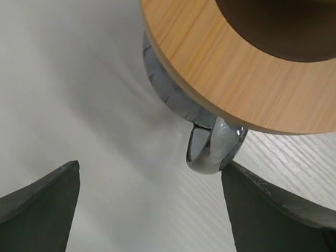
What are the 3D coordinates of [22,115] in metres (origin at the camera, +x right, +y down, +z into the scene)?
(-0.105, -0.007, 0.200)

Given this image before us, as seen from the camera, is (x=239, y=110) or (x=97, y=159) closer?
(x=239, y=110)

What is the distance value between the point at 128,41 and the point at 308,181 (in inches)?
6.63

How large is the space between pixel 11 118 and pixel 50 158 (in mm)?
41

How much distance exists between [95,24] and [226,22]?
0.441ft

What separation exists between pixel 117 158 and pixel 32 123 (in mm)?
66

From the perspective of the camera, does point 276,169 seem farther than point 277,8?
Yes

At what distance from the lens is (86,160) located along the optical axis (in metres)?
0.202

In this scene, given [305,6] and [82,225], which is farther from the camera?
[82,225]

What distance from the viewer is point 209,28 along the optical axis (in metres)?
0.108

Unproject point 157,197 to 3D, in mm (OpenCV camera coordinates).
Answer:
(-8, 51, 202)

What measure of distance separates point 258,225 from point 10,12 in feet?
0.710

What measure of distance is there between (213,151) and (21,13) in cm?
18.0

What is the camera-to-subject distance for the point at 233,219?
131mm

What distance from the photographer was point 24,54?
0.204 metres

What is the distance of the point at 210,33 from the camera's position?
10.8 cm

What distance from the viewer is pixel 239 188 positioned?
124 millimetres

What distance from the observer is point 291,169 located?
211mm

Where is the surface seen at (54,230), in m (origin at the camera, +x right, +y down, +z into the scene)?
(-0.045, 0.041, 0.109)

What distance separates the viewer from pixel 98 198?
200mm

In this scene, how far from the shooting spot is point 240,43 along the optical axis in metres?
0.109
